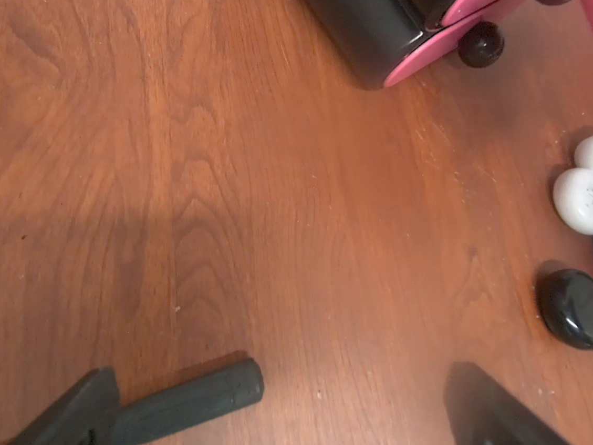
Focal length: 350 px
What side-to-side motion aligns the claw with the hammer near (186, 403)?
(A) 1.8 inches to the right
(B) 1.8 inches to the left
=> (B)
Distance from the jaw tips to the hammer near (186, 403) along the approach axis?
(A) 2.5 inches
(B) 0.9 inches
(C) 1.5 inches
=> (C)
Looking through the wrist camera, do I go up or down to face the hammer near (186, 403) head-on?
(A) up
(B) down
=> (B)
